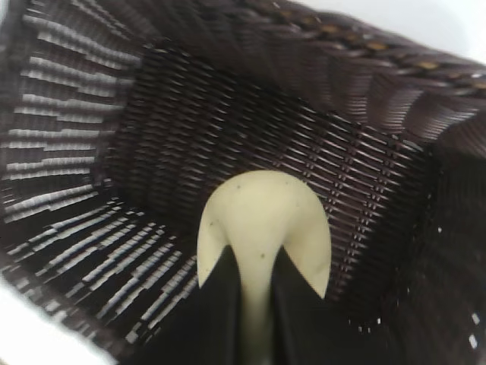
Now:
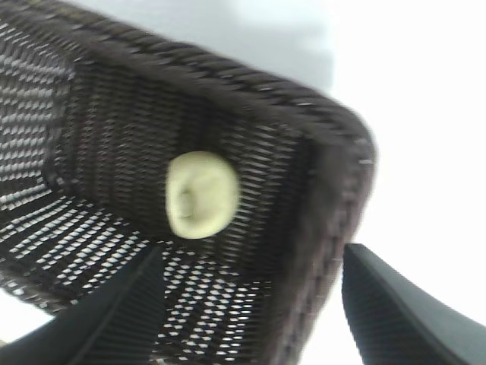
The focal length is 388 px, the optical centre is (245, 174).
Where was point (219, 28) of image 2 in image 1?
out of view
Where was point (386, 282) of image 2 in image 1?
on the gripper
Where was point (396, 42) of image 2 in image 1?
out of view
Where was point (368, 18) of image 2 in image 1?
out of view
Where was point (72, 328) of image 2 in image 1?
on the gripper
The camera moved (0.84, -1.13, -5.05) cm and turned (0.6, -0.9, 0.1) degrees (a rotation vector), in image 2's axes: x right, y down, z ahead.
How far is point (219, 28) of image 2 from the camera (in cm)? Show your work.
Same point in image 1: out of view, so can't triangulate
Estimated depth ≈ 30.3 cm
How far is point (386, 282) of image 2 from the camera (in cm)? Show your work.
Same point in image 1: it moves with the camera, so can't triangulate
Estimated depth ≈ 9.3 cm
